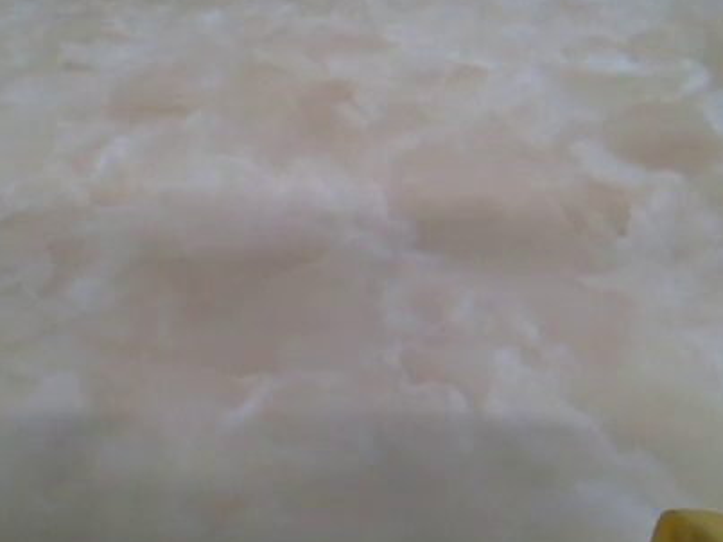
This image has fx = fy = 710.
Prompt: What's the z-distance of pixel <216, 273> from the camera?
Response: 19.4 cm

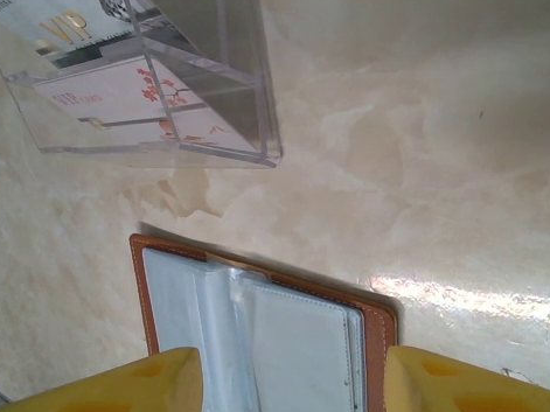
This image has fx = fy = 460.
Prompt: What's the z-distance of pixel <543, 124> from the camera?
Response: 11.9 cm

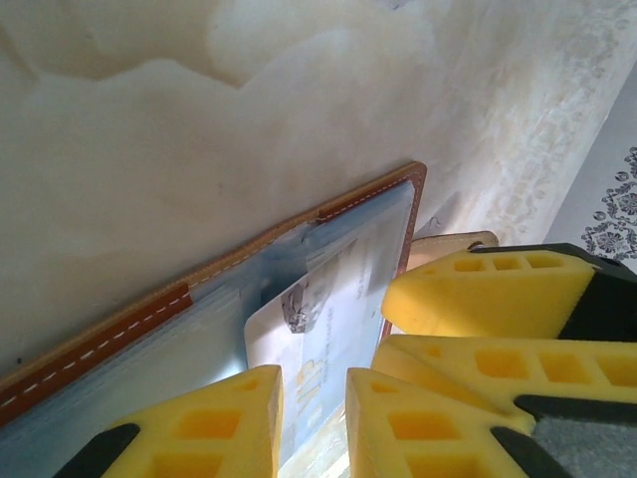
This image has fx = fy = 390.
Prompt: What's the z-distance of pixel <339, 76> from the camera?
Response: 9.5 cm

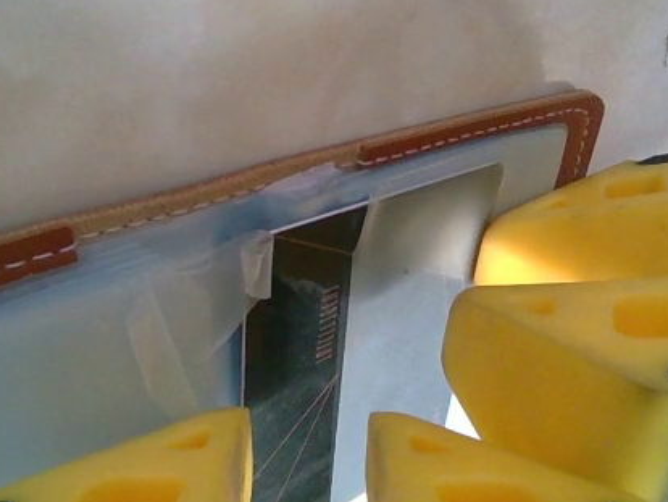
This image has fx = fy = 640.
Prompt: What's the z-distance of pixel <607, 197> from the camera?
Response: 12.2 cm

